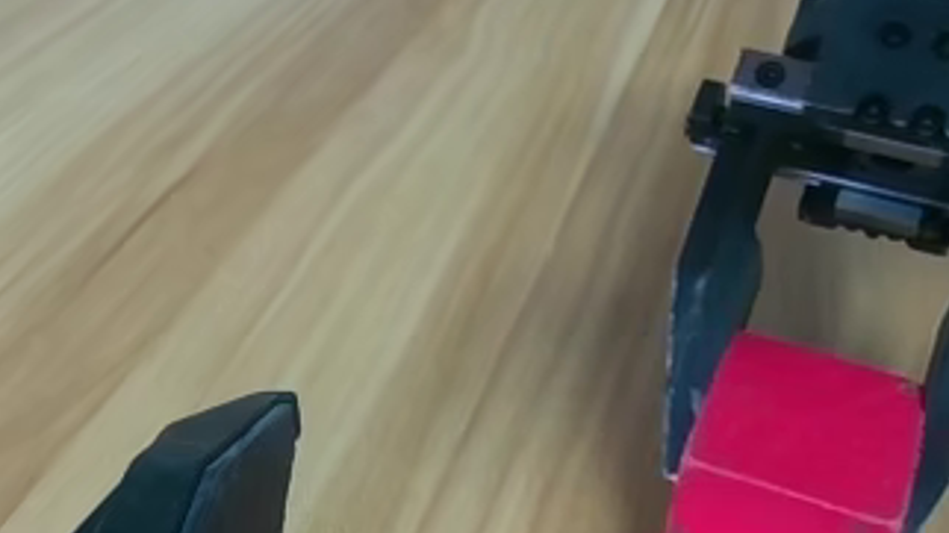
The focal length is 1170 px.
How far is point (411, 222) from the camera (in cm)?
33.3
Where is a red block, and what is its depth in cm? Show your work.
Location: (794, 487)
Endpoints: (687, 456), (900, 527)
Apparent size = √((900 − 687)² + (527 − 456)²) = 225 px
Physical size ≈ 3.9 cm
Depth = focal length × physical size ÷ apparent size = 1170 × 3.9 ÷ 225 = 20.3 cm
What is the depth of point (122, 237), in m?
0.315
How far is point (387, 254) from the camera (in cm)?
32.1
